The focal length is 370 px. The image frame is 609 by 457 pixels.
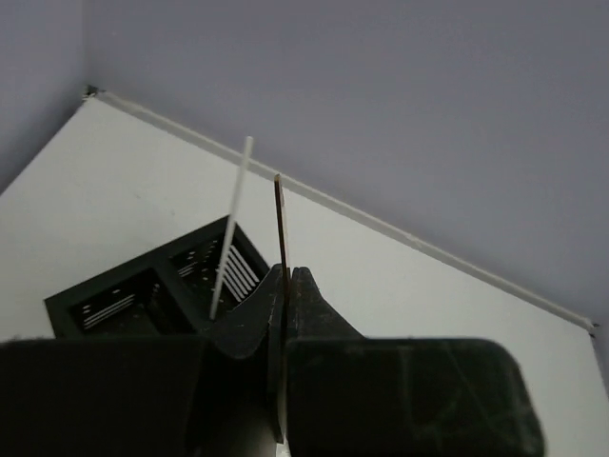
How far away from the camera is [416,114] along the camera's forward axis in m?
0.536

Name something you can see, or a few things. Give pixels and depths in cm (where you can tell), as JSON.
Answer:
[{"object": "upright white stick", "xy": [232, 220], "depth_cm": 39.3}, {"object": "black caddy", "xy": [134, 296], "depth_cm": 38.0}, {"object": "thin dark stick", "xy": [281, 220]}]

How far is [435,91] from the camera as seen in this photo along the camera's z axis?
50.2cm

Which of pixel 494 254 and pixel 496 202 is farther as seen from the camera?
pixel 494 254

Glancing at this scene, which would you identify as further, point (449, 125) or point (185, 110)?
point (185, 110)

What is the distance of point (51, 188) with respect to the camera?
0.464m

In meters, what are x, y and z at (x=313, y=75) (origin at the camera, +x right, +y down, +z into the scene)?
(0.009, -0.219, 0.514)

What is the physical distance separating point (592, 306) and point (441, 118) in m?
0.641

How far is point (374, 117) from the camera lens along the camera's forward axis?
0.551 m

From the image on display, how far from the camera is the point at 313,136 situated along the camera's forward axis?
1.970 ft

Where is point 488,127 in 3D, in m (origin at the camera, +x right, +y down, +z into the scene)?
(0.260, -0.153, 0.530)

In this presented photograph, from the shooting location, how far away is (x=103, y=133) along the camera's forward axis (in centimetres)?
53.6

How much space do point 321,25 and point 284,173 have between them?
10.68 inches

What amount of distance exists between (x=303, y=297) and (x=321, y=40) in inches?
17.80

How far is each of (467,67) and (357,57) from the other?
0.459 feet

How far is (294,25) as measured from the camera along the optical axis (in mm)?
463

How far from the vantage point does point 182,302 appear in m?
0.336
